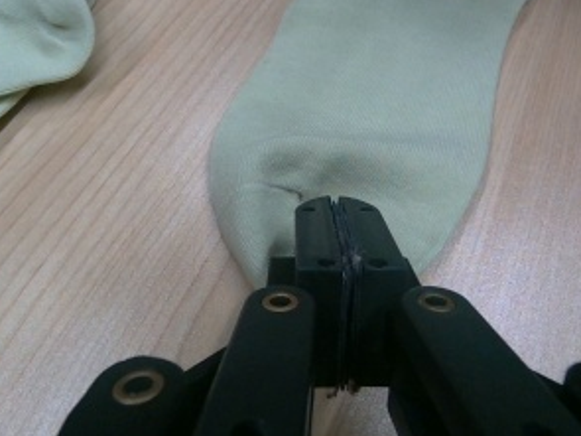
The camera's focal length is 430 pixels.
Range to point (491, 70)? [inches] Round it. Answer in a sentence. Point (491, 70) sits about 6 inches away.
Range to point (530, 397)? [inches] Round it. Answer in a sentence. Point (530, 397) sits about 2 inches away.
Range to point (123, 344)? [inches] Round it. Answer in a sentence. Point (123, 344) sits about 4 inches away.
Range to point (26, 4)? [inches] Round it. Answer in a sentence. Point (26, 4) sits about 6 inches away.
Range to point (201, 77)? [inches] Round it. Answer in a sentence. Point (201, 77) sits about 6 inches away.
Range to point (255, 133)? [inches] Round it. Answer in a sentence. Point (255, 133) sits about 5 inches away.
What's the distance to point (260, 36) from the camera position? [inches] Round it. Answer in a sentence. It's 6 inches away.
